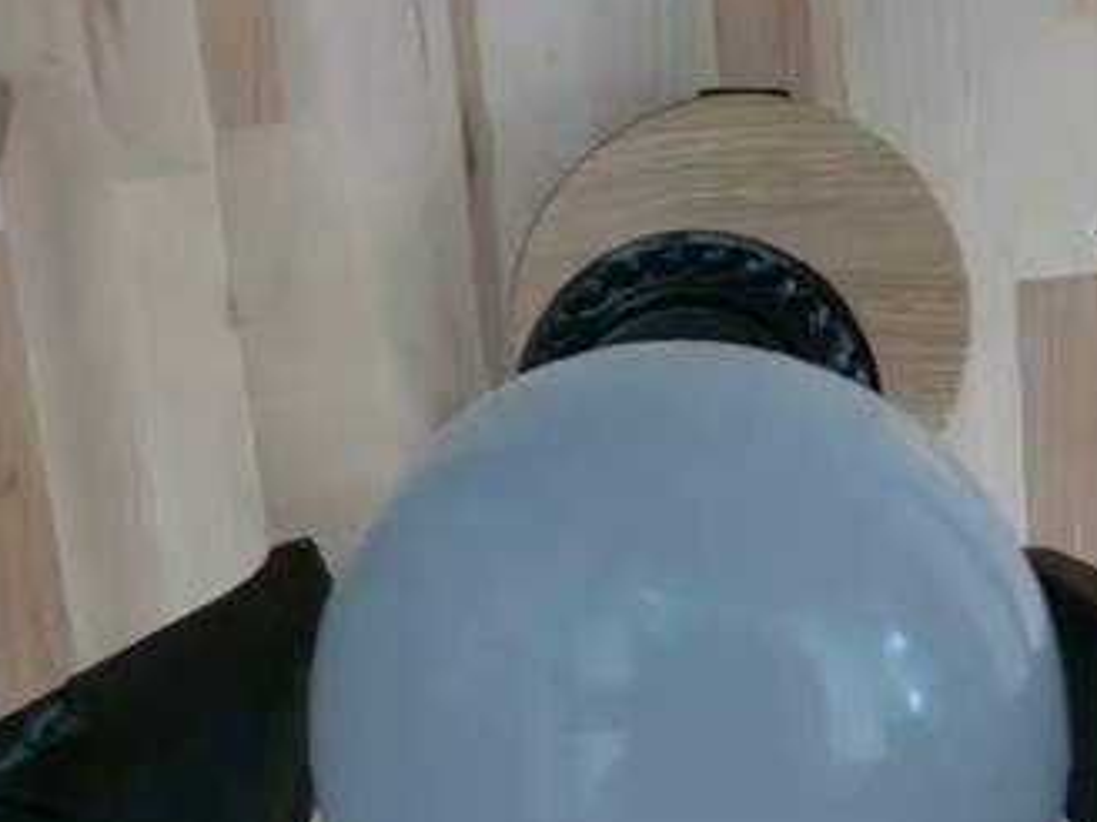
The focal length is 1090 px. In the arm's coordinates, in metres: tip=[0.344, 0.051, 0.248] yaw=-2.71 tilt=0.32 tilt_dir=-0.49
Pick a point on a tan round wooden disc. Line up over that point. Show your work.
Tan round wooden disc: pixel (894, 225)
Going straight down, the gripper lands at: (685, 594)
Offset right in the image ≈ 0.037 m
Offset up in the image ≈ 0.050 m
Image right, in the arm's axes = (cos(yaw), sin(yaw)) = (cos(-2.71), sin(-2.71)) = (-0.908, -0.418)
Image up, in the arm's axes = (-sin(yaw), cos(yaw)) = (0.418, -0.908)
Move = offset right * image right + offset up * image up = 0.037 * (-0.908, -0.418) + 0.050 * (0.418, -0.908) = (-0.013, -0.061) m
New position = tip + move = (0.344, 0.051) + (-0.013, -0.061) = (0.331, -0.010) m
Length of the move = sqrt((-0.013)^2 + (-0.061)^2) = 0.062 m
Lined up to begin with (within 0.02 m)? 0.062 >= 0.02, so no
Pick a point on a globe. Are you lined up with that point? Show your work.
Globe: pixel (683, 653)
Going straight down, the gripper lands at: (685, 594)
Offset right in the image ≈ 0.003 m
Offset up in the image ≈ 0.005 m, ignoring height (the point only appears below the landing spot because of the viewpoint)
Image right, in the arm's axes = (cos(yaw), sin(yaw)) = (cos(-2.71), sin(-2.71)) = (-0.908, -0.418)
Image up, in the arm's axes = (-sin(yaw), cos(yaw)) = (0.418, -0.908)
Move = offset right * image right + offset up * image up = 0.003 * (-0.908, -0.418) + 0.005 * (0.418, -0.908) = (-0.001, -0.006) m
New position = tip + move = (0.344, 0.051) + (-0.001, -0.006) = (0.343, 0.045) m
Length of the move = sqrt((-0.001)^2 + (-0.006)^2) = 0.006 m
Lined up (within 0.02 m)? 0.006 < 0.02, so yes
